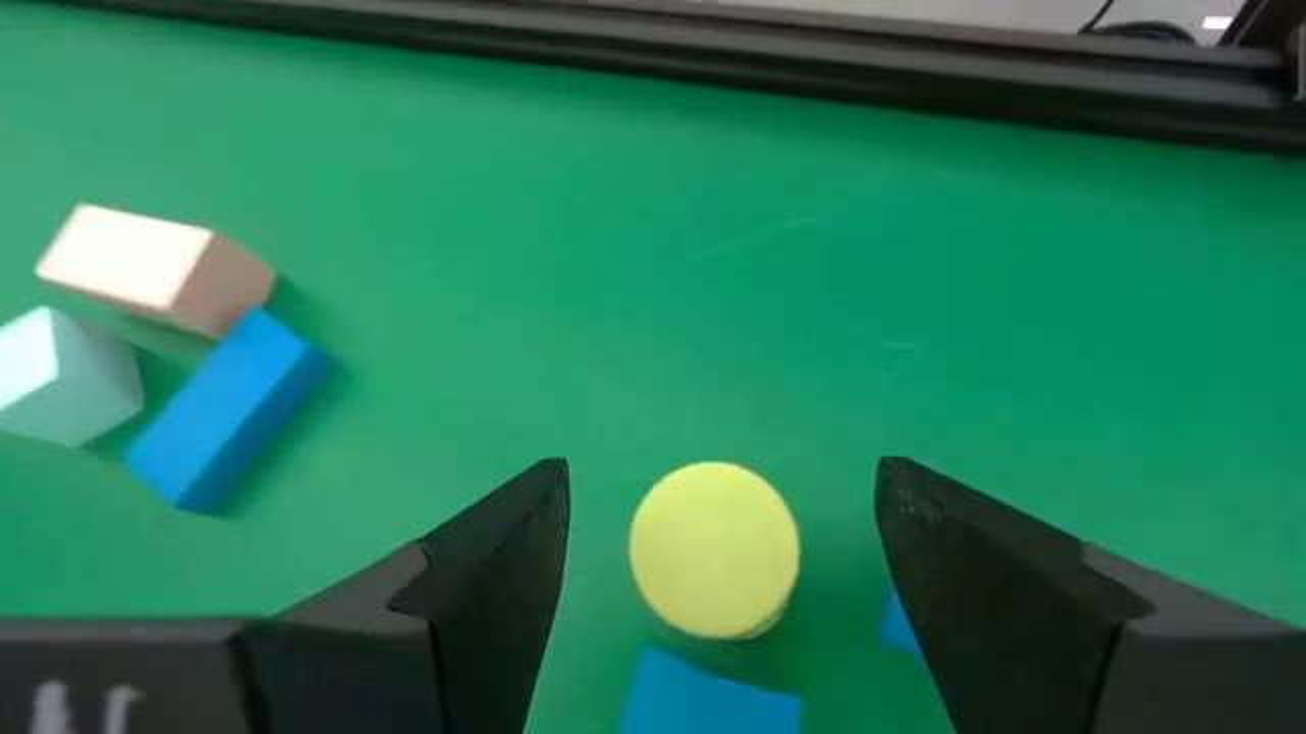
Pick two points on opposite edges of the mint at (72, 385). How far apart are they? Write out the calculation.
Real size: about 4.2 cm
Opposite edges: (72, 319), (72, 447)
Apparent size = 447 - 319 = 128 px
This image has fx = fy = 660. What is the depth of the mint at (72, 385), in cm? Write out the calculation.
Distance from the camera = focal length * real size / apparent size = 660 * 4.2 / 128 = 21.7 cm
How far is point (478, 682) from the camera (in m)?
0.07
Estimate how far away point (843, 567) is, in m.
0.16
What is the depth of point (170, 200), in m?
0.26
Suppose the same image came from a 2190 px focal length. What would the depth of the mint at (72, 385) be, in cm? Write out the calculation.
Distance from the camera = focal length * real size / apparent size = 2190 * 4.2 / 128 = 71.9 cm
